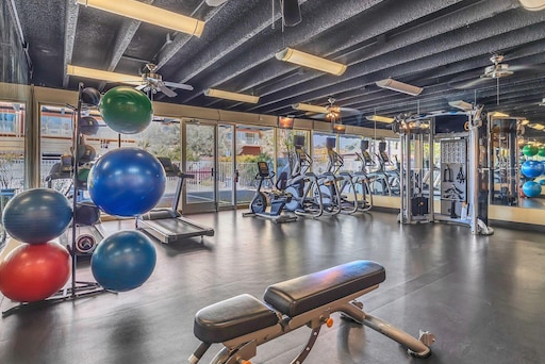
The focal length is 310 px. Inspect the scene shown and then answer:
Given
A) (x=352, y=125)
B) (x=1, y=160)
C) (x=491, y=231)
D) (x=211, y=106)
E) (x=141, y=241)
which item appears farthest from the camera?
(x=352, y=125)

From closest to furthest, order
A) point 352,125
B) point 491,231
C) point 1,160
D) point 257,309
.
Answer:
1. point 257,309
2. point 1,160
3. point 491,231
4. point 352,125

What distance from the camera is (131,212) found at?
2.59 metres

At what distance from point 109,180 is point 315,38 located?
143 inches

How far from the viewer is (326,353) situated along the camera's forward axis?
210 cm

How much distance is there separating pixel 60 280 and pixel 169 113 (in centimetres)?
579

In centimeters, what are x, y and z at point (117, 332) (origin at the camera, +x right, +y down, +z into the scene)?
(-118, 114, 237)

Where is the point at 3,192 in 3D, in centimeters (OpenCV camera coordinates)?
(-296, 11, 333)

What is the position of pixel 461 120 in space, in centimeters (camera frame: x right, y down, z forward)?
(501, -164, 812)

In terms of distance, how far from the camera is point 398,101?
8.27m

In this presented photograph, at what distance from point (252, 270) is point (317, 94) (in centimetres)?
520

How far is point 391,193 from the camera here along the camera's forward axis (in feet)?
28.9

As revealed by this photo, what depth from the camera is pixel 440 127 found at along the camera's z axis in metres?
8.08

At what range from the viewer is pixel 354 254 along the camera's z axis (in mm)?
4392

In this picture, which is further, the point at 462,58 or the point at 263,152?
the point at 263,152

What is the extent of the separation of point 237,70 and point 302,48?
1304 mm

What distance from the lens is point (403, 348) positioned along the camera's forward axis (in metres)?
2.15

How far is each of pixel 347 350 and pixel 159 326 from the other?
144 cm

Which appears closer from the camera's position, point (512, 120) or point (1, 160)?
point (1, 160)

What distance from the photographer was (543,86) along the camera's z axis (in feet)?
19.9

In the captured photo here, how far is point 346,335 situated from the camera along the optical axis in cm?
232

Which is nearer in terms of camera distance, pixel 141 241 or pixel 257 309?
pixel 257 309

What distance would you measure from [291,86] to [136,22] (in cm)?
398
